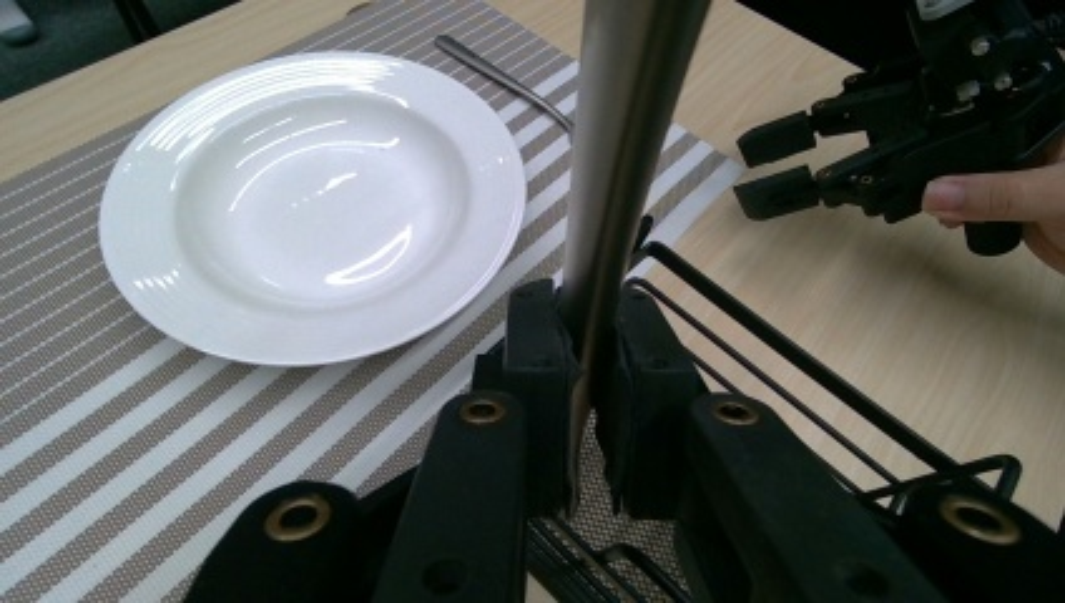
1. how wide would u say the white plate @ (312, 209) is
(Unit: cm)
Just about 20.6 centimeters.
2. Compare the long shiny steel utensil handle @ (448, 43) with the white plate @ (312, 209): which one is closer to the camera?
Looks like the white plate.
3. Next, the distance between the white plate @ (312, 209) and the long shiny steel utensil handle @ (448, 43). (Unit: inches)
Around 7.1 inches.
